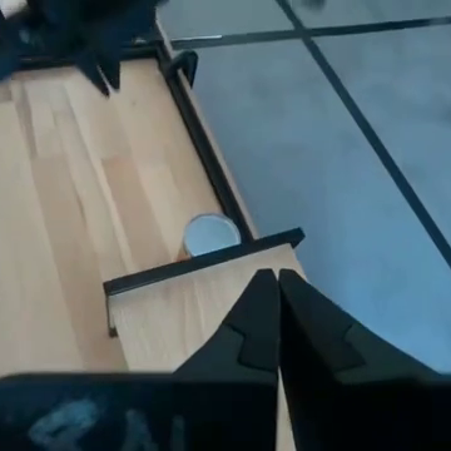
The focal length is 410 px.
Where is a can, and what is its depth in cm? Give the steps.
Pixel: (211, 231)
Endpoints: (183, 239), (234, 225)
Apparent span = sqrt((234 - 183)**2 + (239 - 225)**2) = 53 px
True span ~ 6.4 cm
Distance = focal length * true span / apparent span = 410 * 6.4 / 53 = 49.5 cm
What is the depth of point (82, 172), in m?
0.585
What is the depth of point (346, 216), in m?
1.716
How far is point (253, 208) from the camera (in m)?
1.621
